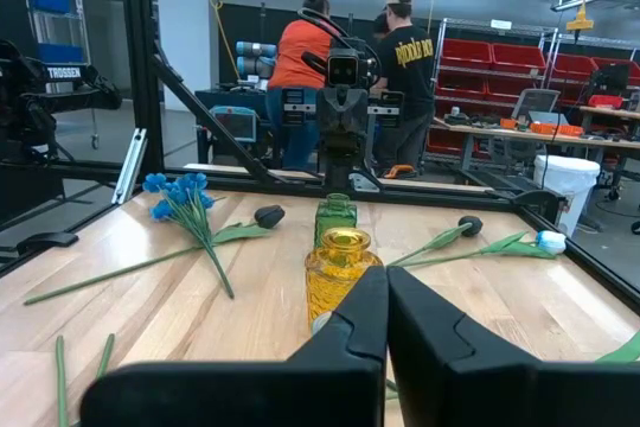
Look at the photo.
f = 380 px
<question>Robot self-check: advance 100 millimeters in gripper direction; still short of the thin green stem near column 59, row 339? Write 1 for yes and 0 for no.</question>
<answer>1</answer>
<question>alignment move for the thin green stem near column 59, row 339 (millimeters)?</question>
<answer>263 millimeters left; 160 millimeters down</answer>
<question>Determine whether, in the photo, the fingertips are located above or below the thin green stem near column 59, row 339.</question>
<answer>above</answer>
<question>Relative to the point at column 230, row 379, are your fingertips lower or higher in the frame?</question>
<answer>higher</answer>
